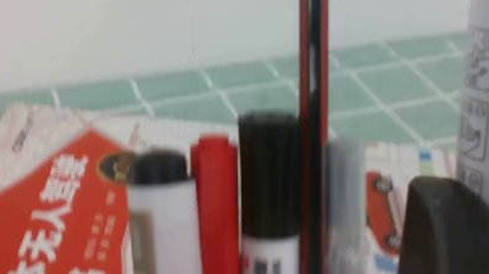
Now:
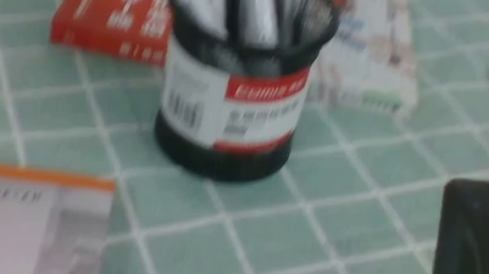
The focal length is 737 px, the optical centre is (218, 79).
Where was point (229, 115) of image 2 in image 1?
out of view
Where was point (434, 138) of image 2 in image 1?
out of view
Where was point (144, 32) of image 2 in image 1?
out of view
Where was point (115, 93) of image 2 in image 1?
out of view
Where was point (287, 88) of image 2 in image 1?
out of view
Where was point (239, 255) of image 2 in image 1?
out of view
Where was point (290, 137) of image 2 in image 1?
out of view
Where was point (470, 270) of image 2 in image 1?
on the gripper
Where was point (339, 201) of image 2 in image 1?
out of view
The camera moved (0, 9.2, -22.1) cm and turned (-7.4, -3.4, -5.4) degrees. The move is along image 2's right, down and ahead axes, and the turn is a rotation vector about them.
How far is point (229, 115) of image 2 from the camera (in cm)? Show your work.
Match in image 1: out of view, so can't triangulate
Depth by eye ≈ 39.0 cm
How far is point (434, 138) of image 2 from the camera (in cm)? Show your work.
Match in image 1: out of view, so can't triangulate
Depth by eye ≈ 48.5 cm
